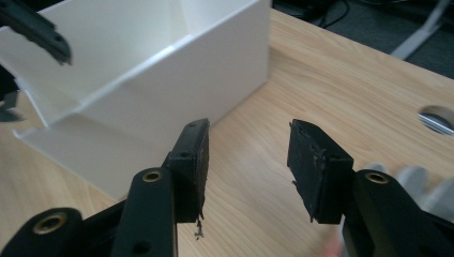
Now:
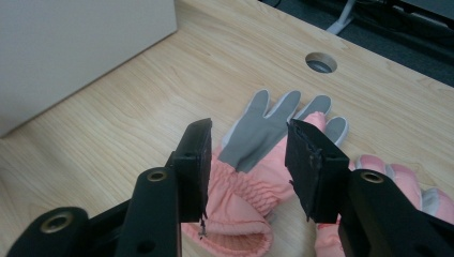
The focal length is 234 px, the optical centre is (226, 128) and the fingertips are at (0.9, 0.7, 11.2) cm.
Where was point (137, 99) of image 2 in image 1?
[235, 164]
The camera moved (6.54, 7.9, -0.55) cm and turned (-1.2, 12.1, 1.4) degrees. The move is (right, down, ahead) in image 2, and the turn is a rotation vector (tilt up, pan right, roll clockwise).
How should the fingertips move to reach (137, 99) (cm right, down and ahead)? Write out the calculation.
Match in image 1: (235, 164)
Lens distortion: small
Without the rotation = (235, 164) rotated by (1.2, -12.1, -1.4) degrees = (186, 160)
Disparity in y = 160 - 99 = 61 px
Pixels from centre = 160 - 128 = 32 px
Depth = (focal length * move down - pixels from centre * move ahead) / disparity = (234 * 7.9 - 32 * (-0.55)) / 61 = (1848.6 - (-17.6)) / 61 = 1866.2 / 61 = 30.6 cm
Right of the camera ≈ -11.8 cm
Down from the camera ≈ -3.9 cm
Offset = (right, down, depth) - fingertips = (-11.8, -3.9, 30.6) - (0.9, 0.7, 11.2) = (-12.7, -4.6, 19.4) cm
Is that point where the fingertips would close? no
